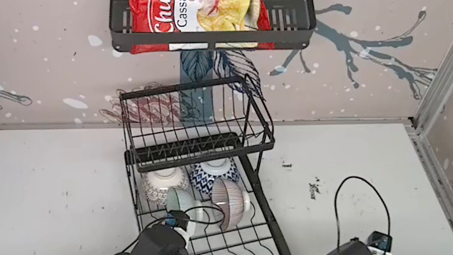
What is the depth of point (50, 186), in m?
1.115
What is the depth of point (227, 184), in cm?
96.1
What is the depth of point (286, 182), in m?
1.117
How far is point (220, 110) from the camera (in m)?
1.203
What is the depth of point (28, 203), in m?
1.080
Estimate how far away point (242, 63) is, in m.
1.150
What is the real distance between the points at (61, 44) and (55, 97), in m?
0.177
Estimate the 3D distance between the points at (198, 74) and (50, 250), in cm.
55.3
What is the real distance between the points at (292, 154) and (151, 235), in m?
0.638
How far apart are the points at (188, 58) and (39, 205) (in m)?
0.500
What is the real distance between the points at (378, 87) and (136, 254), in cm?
86.4
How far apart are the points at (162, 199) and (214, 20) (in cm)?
39.5
